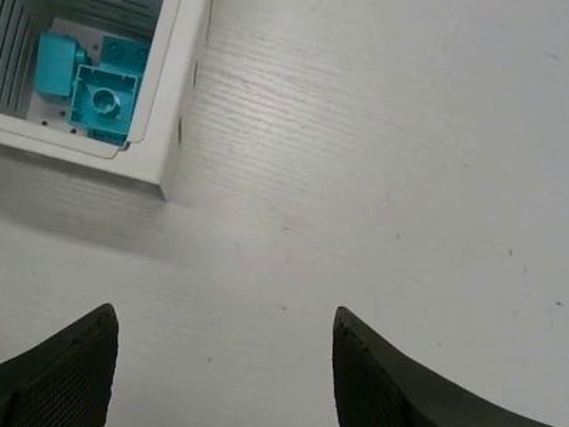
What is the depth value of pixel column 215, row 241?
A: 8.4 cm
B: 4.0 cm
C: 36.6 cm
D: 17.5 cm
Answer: C
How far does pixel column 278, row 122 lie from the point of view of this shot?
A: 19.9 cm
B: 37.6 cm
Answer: B
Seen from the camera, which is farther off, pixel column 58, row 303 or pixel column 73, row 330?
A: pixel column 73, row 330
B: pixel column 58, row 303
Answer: B
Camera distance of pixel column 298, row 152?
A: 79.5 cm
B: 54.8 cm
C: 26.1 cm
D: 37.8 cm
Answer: D
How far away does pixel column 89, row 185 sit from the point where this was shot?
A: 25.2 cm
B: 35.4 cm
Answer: B
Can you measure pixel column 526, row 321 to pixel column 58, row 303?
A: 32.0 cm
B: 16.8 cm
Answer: A
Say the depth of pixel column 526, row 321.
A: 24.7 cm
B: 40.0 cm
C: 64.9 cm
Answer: B
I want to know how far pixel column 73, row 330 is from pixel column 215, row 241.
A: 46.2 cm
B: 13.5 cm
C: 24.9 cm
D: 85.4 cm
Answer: C
